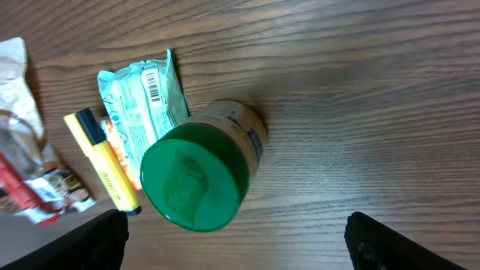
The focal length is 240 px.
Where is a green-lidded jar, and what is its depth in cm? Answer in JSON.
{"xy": [200, 161], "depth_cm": 13.4}
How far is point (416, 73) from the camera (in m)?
0.158
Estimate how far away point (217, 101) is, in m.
0.204
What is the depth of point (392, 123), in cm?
17.3
